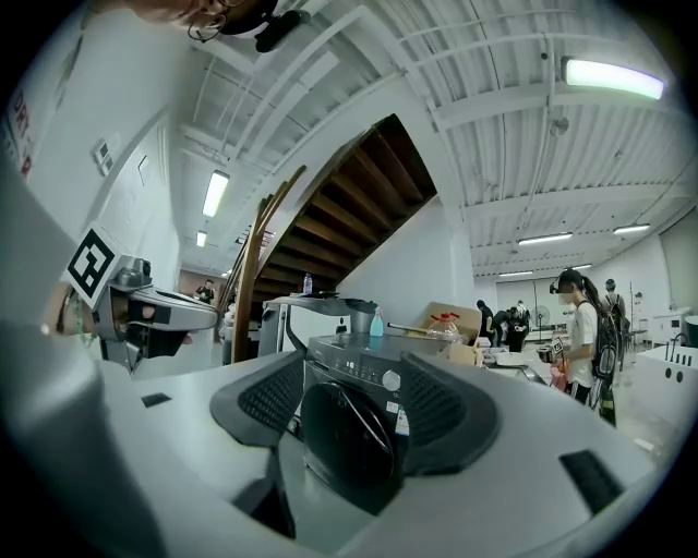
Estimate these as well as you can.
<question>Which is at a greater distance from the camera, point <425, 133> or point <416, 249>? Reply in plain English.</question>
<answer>Point <416, 249> is farther.</answer>
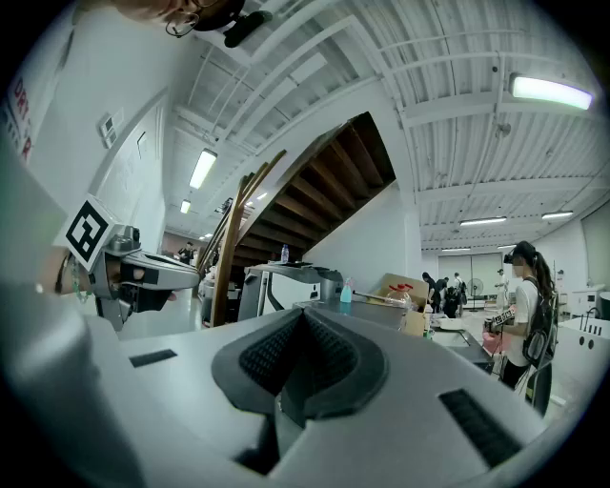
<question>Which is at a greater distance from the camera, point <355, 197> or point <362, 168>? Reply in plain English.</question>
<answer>Point <355, 197> is farther.</answer>
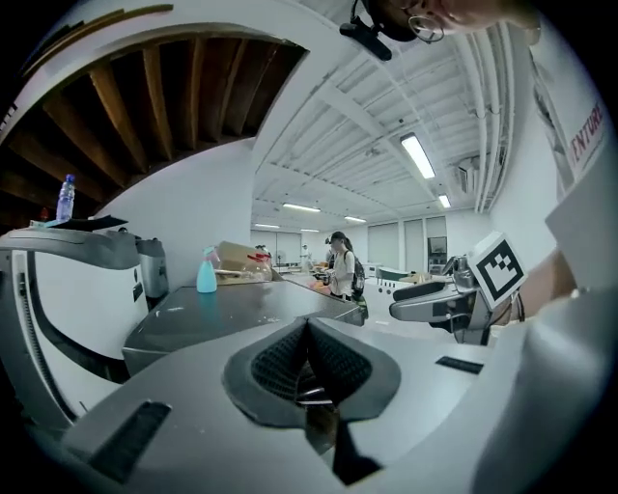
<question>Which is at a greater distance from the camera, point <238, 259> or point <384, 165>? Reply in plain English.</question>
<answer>Point <384, 165> is farther.</answer>
